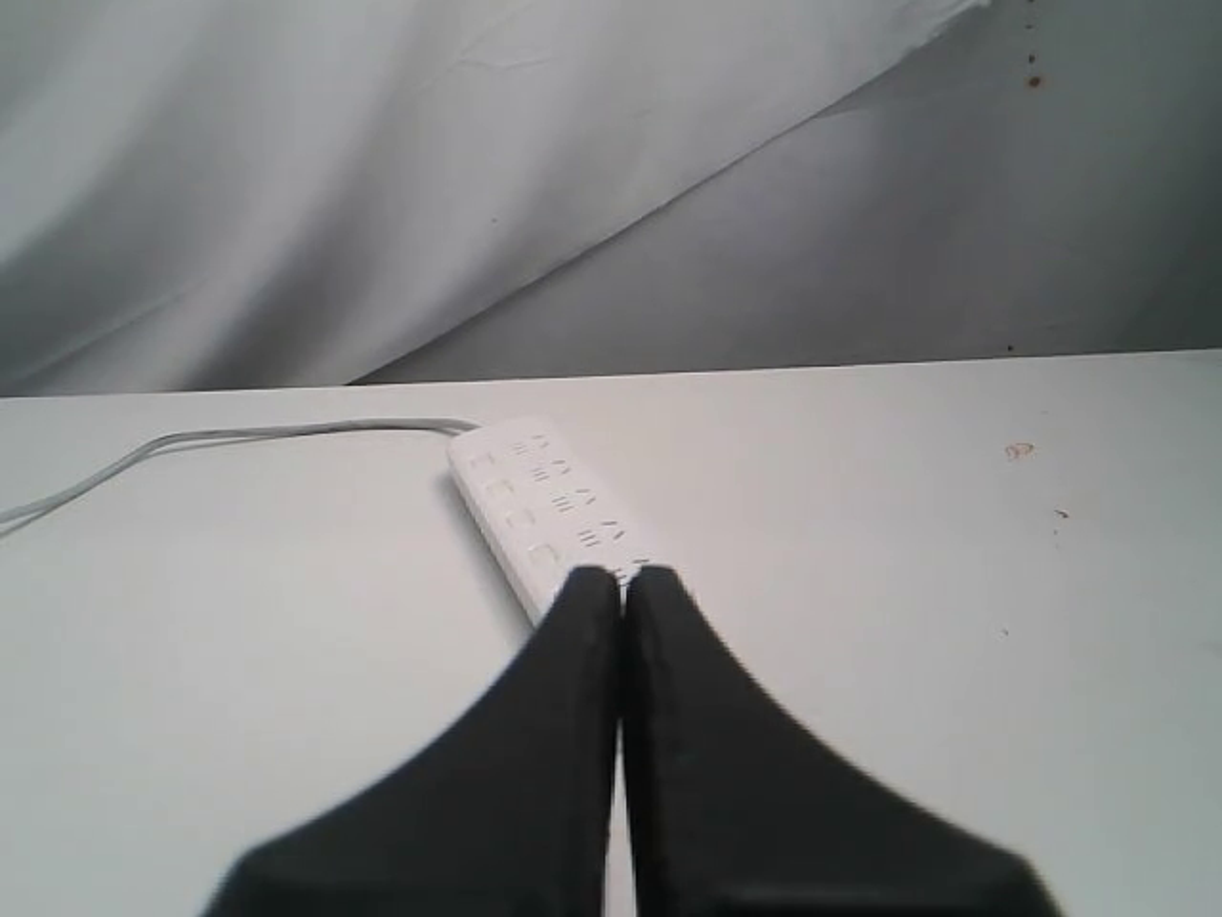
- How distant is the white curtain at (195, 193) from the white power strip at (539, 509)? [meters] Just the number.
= 0.720
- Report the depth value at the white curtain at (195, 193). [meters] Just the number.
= 1.032
